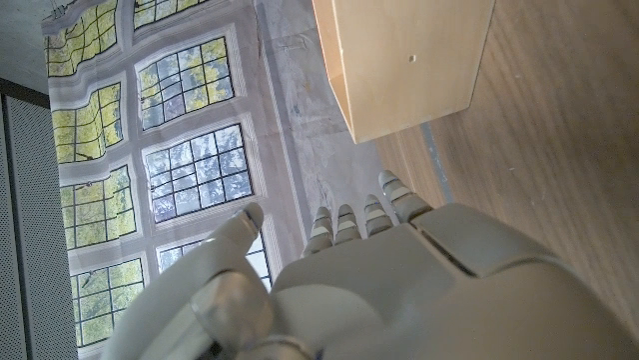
1. Tell me which of pixel column 494, row 151 and pixel column 328, row 129 is more distant from the lens.
(a) pixel column 494, row 151
(b) pixel column 328, row 129
(b) pixel column 328, row 129
2. Farther one, pixel column 453, row 144 or pixel column 300, row 111?
(a) pixel column 300, row 111
(b) pixel column 453, row 144
(a) pixel column 300, row 111
3. Camera-to-pixel column 539, row 60 range?
(a) 16.1 cm
(b) 11.0 cm
(b) 11.0 cm
4. Quick one: depth of pixel column 157, row 196?
(a) 56.4 cm
(b) 32.8 cm
(c) 19.0 cm
(a) 56.4 cm
5. what is distance of pixel column 513, row 101 to the camera
(a) 6.6 cm
(b) 13.0 cm
(b) 13.0 cm
